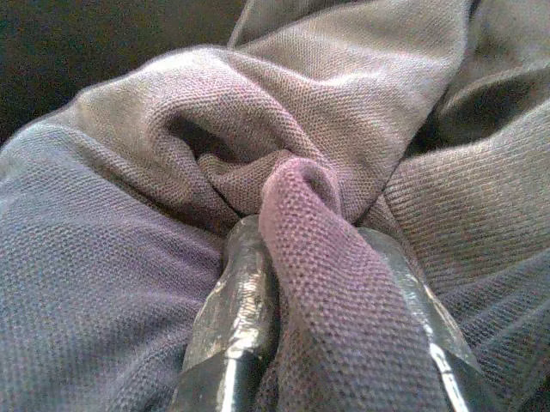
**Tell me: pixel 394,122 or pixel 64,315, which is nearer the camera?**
pixel 64,315

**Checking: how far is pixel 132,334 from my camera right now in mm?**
65

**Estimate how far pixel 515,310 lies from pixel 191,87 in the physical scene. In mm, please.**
86

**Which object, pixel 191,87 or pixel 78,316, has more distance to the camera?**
pixel 191,87

